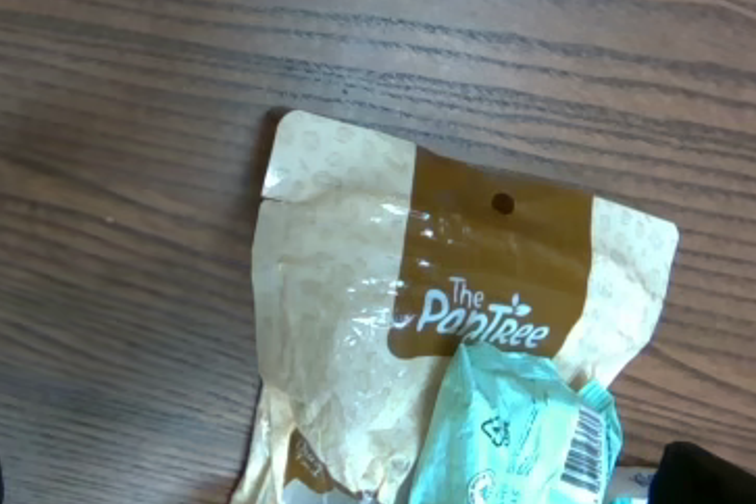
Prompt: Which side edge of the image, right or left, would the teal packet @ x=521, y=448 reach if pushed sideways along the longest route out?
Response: left

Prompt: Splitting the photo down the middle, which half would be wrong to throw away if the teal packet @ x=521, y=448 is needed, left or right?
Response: right

